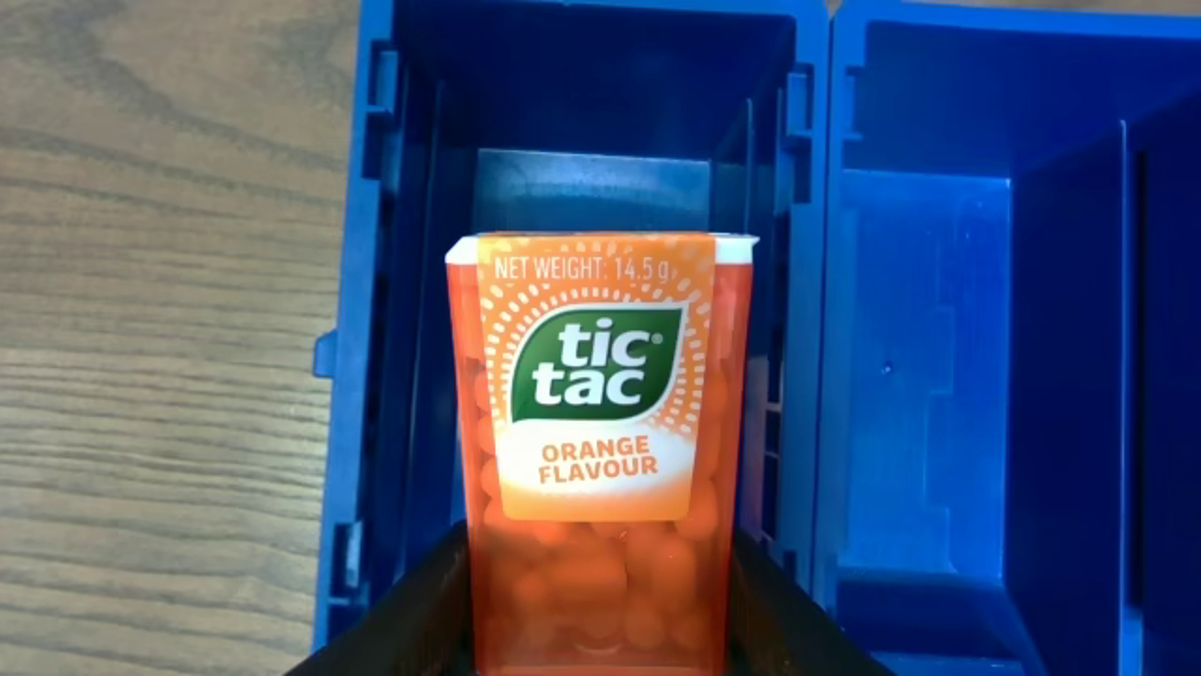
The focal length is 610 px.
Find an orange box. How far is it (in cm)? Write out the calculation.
Position in the image: (597, 316)
Endpoints: (464, 454), (736, 454)
Size in pixels = 736 - 464 = 272 px
Physical size ≈ 3.6 cm
Depth = focal length * physical size / size in pixels = 610 * 3.6 / 272 = 8.1 cm
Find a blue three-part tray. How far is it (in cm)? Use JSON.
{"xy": [948, 149], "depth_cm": 18.7}
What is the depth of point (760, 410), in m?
0.136
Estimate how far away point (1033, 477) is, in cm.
18.7
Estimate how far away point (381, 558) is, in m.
0.134
